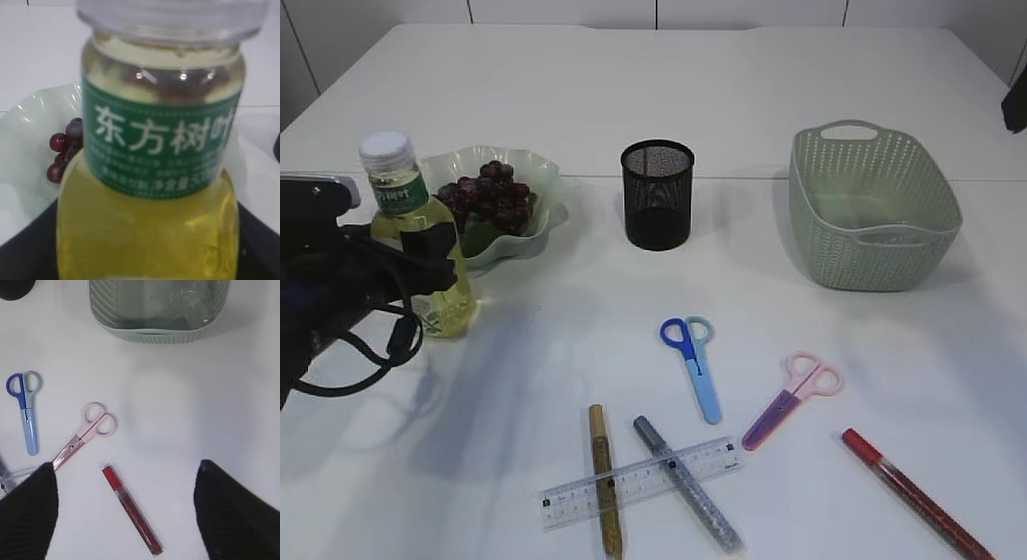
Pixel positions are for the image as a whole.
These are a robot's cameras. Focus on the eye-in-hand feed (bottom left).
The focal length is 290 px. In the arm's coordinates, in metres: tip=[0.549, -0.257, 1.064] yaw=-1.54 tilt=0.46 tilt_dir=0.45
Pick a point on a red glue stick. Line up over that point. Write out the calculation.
Red glue stick: at (132, 510)
Going straight down, the gripper lands at: (161, 426)
Gap right in the image ≈ -0.037 m
Gap up in the image ≈ -0.111 m
Image right, in the arm's axes = (cos(yaw), sin(yaw)) = (cos(-1.54), sin(-1.54)) = (0.031, -1.000)
Image up, in the arm's axes = (-sin(yaw), cos(yaw)) = (1.000, 0.031)
Move = gap right * image right + gap up * image up = -0.037 * (0.031, -1.000) + (-0.111) * (1.000, 0.031) = (-0.112, 0.034) m
New position = tip + move = (0.549, -0.257) + (-0.112, 0.034) = (0.437, -0.223) m
Distance to move = sqrt((-0.112)^2 + 0.034^2) = 0.117 m
Lined up already (within 0.02 m)? 0.117 >= 0.02, so no
